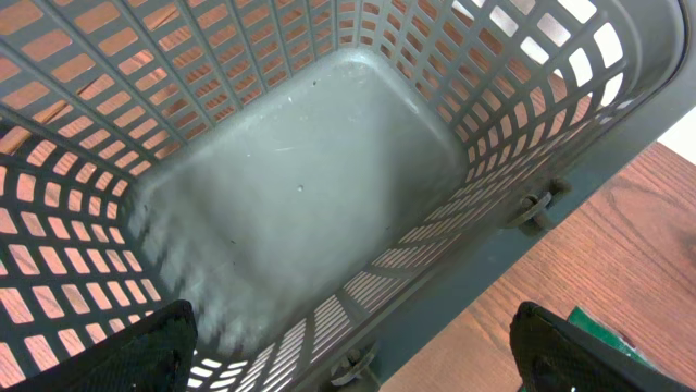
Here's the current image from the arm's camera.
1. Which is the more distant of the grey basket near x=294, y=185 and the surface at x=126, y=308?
The grey basket near x=294, y=185
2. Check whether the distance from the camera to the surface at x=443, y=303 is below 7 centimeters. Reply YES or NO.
NO
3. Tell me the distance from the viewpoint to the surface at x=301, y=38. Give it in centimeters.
38.1 centimeters
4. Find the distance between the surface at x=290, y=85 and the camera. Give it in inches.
16.7 inches
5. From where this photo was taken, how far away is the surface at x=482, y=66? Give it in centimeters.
32.3 centimeters
